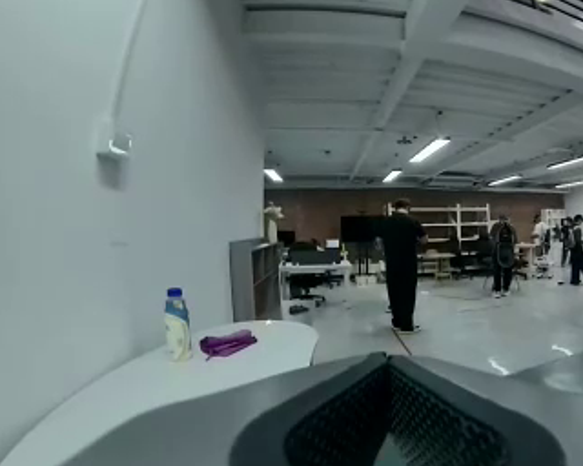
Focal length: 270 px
How far does the camera sit from point x=285, y=308 in feet? -> ~7.9 feet
Pick the farther one: point x=204, y=142 or point x=336, y=319. -> point x=336, y=319
Give me the depth of point x=368, y=299. Report lengths in feet. -> ~16.6 feet
From the camera, how far is point x=512, y=321 in feet? -> ~9.1 feet
Would you say point x=574, y=308 is behind point x=367, y=13, depth-wise, from the camera's view? Answer yes or no. -> yes
How far is point x=512, y=321 to point x=368, y=299 in feet? -> ~8.8 feet
If you stretched a string from point x=204, y=142 straight to point x=574, y=308, how long would it be in feet? -> ~16.3 feet
